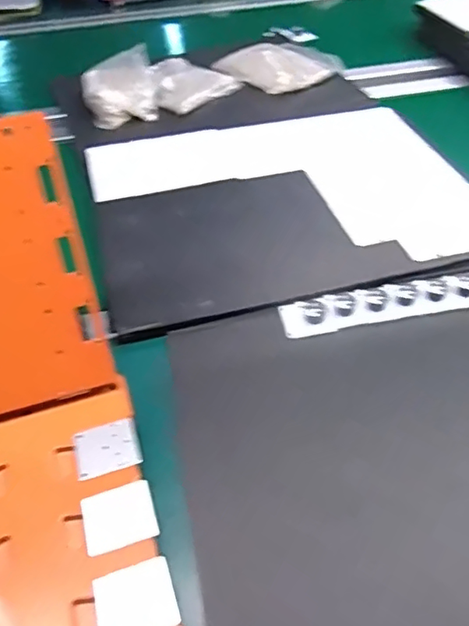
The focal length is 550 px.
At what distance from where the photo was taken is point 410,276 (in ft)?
1.99

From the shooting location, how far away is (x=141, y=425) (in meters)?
0.49

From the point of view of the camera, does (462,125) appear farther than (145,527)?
Yes

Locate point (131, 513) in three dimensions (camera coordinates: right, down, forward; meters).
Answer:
(-0.077, 0.149, 0.411)

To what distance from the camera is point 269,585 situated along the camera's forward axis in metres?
0.42

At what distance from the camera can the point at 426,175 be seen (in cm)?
72.5

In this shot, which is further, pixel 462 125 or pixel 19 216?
pixel 462 125

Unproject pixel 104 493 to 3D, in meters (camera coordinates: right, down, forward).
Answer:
(-0.100, 0.139, 0.425)

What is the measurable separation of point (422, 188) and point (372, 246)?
0.442 ft

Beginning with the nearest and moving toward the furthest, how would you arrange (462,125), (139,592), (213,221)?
(139,592)
(213,221)
(462,125)

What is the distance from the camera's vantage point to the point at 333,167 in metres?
0.75

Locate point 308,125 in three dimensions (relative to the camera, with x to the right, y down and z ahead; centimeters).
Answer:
(11.0, -27.7, 80.3)

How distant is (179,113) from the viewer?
876 millimetres

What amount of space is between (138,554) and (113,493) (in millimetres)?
51

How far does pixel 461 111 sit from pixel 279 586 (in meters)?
0.79

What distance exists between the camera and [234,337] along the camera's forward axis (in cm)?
56.5

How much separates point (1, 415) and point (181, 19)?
1.17m

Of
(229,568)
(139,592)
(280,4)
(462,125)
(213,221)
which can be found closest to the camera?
(139,592)

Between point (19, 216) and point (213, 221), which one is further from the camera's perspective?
point (213, 221)

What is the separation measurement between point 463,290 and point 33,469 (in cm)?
45.6

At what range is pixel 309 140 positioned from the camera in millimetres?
781

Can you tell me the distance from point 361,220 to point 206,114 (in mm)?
353

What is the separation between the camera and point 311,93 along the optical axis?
920 mm
